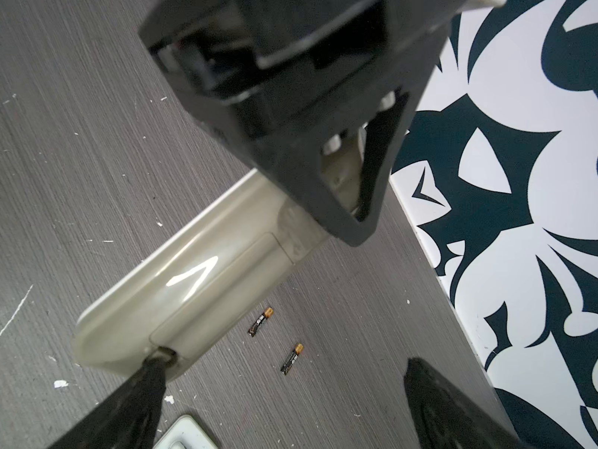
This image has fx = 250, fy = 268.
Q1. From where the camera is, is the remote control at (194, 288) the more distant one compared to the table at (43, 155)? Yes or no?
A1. No

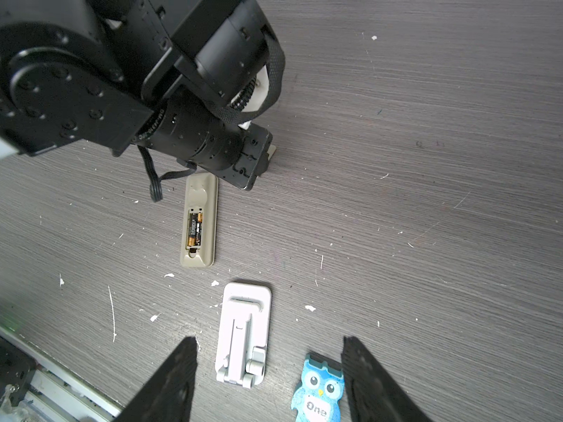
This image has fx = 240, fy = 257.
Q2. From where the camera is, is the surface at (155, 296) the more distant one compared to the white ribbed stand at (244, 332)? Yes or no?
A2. Yes

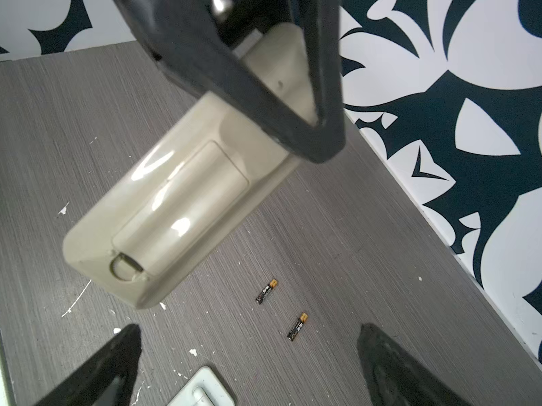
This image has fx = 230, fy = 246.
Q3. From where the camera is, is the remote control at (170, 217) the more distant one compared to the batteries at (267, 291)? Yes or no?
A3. No

